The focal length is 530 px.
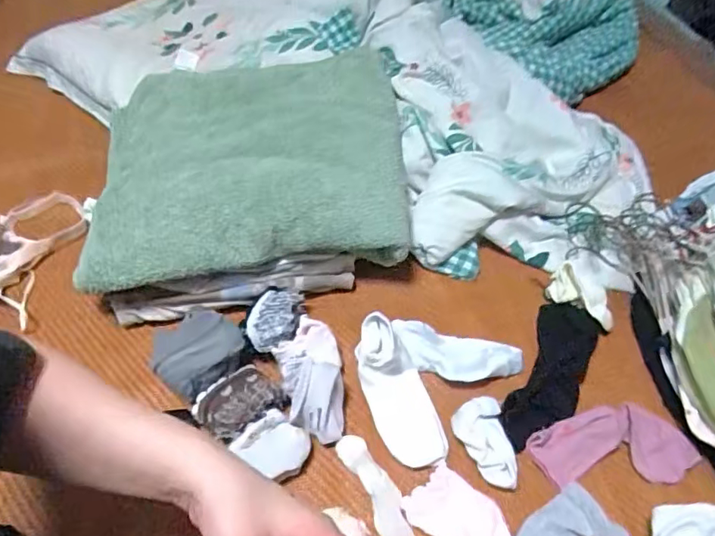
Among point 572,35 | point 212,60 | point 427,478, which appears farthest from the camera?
point 572,35

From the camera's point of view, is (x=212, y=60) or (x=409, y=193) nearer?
(x=409, y=193)

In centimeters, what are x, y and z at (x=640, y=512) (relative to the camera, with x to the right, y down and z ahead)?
(27.4, 23.8, 49.9)

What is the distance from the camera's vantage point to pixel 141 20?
3.494ft

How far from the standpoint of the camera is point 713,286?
53.7 cm

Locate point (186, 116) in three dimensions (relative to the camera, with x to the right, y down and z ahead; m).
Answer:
(-0.240, -0.213, 0.754)

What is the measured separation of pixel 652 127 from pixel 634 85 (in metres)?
0.09

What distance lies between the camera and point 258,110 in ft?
2.48

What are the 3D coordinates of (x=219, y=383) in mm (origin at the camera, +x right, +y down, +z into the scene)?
(-152, 127, 579)

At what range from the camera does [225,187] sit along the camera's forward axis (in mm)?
649

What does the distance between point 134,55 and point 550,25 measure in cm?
80.0

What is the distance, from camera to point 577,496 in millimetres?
486

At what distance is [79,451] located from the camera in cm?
35.8

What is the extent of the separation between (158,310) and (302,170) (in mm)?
248

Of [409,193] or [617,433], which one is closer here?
[617,433]

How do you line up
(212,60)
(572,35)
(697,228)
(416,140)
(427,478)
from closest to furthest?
(427,478) < (697,228) < (416,140) < (212,60) < (572,35)

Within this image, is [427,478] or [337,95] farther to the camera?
[337,95]

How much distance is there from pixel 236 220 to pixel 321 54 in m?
0.40

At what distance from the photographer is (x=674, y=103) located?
3.541 ft

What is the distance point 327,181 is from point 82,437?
1.309 feet

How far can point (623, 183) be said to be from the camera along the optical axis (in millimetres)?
761

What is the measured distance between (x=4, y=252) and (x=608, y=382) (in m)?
0.79

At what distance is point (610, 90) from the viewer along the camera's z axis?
98.5 cm
